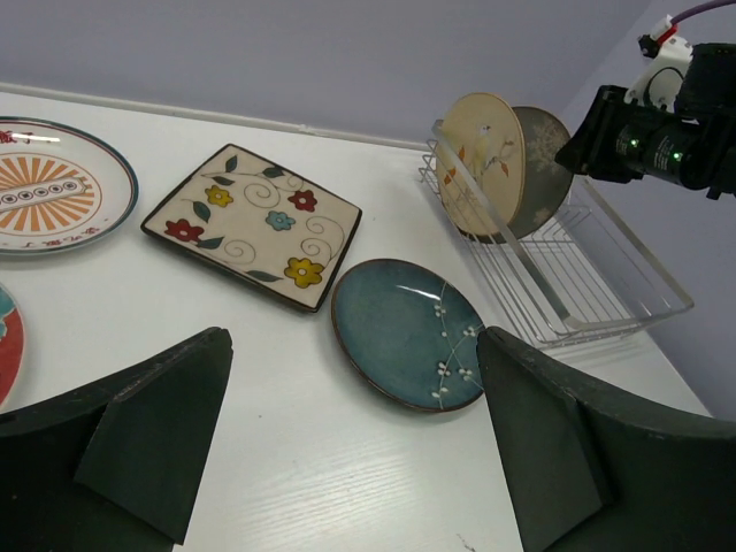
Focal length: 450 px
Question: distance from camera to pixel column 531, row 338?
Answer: It's 64.0 cm away.

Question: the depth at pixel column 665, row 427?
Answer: I'd estimate 6.3 cm.

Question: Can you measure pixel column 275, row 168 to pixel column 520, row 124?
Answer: The distance is about 33.0 cm.

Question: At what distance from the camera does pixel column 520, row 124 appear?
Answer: I'd say 57.3 cm.

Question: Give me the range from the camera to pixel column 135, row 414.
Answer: Looks like 9.2 cm.

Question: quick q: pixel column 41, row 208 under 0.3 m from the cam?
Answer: no

